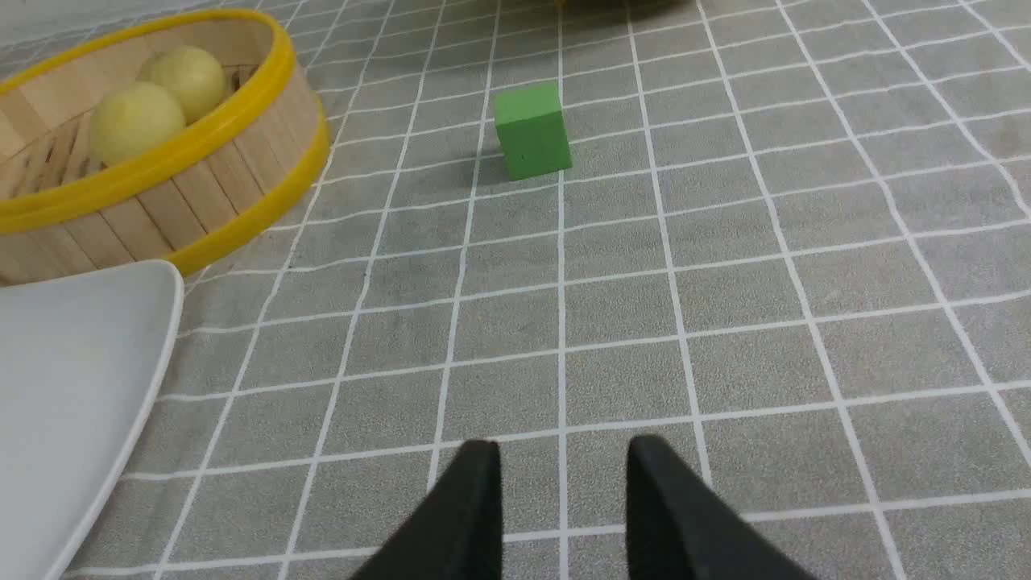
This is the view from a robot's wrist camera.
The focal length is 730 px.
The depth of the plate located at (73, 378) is 34.0 cm.
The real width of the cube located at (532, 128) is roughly 3.6 cm.
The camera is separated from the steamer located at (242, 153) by 39.0 cm.
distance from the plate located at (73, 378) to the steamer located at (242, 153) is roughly 13.8 cm
